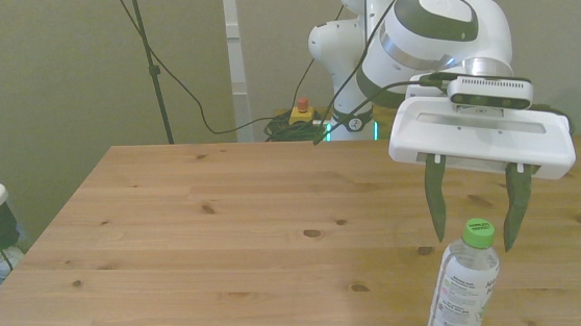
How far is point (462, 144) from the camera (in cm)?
45.9
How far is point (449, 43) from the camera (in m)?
0.49
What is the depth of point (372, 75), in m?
0.58
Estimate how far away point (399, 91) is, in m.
0.57
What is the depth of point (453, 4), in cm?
49.6
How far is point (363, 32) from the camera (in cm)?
65.7
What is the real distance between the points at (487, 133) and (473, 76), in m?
0.07
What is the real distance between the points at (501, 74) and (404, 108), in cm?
11.7
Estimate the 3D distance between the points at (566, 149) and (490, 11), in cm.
20.7
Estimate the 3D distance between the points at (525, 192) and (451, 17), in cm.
22.2
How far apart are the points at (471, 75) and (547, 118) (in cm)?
9.7
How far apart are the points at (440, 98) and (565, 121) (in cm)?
13.8
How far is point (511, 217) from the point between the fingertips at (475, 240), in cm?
4.3
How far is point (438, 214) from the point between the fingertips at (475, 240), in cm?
4.4
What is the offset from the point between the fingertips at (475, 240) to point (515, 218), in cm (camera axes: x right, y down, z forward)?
3.9, -2.3, -0.5
